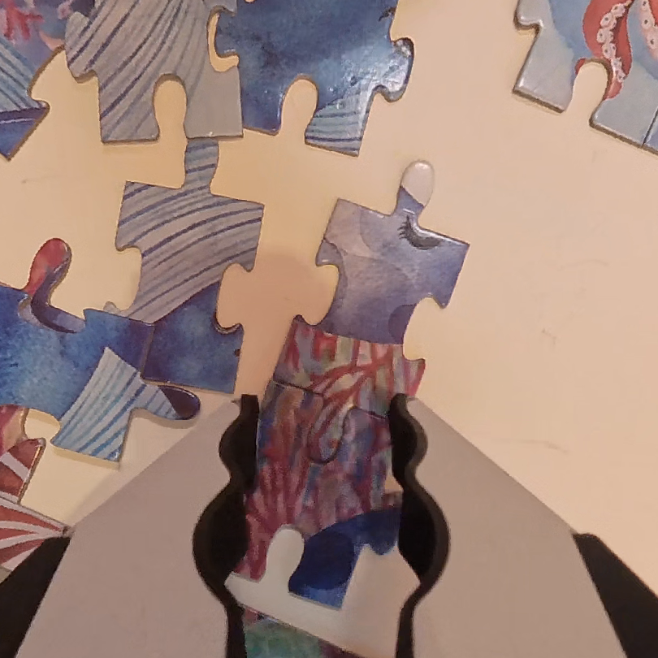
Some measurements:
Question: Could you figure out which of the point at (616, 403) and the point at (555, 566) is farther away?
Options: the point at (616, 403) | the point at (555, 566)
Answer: the point at (616, 403)

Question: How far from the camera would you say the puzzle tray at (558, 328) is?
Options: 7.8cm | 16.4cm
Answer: 16.4cm

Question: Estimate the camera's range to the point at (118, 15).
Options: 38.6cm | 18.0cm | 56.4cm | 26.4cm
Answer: 18.0cm

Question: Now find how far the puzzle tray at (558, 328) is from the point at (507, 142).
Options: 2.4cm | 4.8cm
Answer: 4.8cm

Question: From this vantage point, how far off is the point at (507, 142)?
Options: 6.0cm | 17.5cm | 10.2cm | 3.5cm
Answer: 17.5cm

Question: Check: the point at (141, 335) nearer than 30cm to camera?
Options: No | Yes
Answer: Yes

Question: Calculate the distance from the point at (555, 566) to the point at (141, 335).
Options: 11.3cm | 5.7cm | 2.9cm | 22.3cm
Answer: 11.3cm

